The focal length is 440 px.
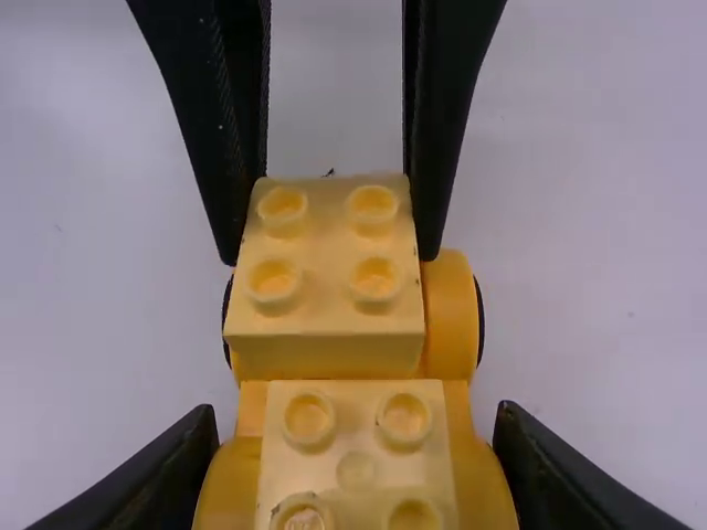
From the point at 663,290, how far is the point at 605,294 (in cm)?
1.8

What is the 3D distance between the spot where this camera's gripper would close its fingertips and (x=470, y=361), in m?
0.029

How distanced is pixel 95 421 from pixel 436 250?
0.098 metres

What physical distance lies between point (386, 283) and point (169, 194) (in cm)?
11.3

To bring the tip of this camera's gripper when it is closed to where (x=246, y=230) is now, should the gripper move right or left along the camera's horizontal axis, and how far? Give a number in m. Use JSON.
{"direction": "left", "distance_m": 0.021}

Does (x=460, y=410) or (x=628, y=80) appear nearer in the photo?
(x=460, y=410)

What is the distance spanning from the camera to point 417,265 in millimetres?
75

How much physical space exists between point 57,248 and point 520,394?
0.151 meters

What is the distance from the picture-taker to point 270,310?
0.070 meters

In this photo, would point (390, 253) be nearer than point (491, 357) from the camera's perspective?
Yes

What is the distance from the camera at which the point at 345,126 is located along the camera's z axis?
0.177 metres

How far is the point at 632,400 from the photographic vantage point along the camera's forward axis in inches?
4.52

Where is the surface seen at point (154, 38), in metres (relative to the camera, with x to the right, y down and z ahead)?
(-0.030, -0.035, 0.064)

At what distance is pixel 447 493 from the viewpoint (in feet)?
0.220

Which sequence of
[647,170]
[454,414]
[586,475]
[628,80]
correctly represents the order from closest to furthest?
[586,475] < [454,414] < [647,170] < [628,80]

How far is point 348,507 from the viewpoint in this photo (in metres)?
0.065

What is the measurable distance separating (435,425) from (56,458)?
9.7 centimetres

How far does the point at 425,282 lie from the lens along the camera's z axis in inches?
3.84

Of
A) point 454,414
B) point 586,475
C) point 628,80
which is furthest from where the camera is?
point 628,80

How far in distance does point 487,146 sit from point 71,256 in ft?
0.509

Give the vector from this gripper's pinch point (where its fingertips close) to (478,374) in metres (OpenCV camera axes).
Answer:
(0.033, -0.006, 0.024)

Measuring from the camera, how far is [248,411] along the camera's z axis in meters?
0.090

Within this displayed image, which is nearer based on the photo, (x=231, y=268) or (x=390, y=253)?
(x=390, y=253)

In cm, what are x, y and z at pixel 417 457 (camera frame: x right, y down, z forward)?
(1.0, 3.0, 6.9)

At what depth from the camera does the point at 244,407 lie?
0.090m

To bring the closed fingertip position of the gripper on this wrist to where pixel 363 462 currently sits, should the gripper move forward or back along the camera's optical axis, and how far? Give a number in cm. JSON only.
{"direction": "back", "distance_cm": 2.6}

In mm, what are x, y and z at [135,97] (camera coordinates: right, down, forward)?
(-96, -76, 189)
